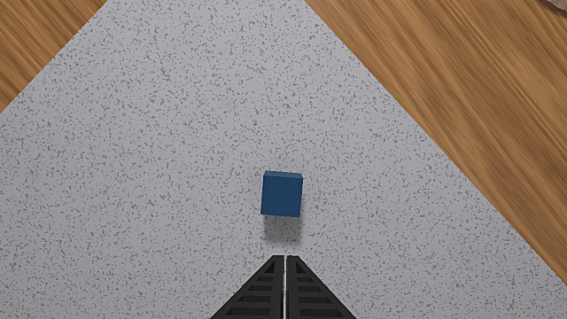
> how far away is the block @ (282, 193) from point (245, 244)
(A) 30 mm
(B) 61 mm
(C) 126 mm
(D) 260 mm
B
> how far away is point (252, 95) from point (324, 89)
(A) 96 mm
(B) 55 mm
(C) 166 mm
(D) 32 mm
B
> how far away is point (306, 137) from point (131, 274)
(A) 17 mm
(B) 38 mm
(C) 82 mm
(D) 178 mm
D
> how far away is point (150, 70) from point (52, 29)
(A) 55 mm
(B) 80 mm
B
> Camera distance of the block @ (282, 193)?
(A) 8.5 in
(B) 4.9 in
A
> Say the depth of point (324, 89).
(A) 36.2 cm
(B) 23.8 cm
B
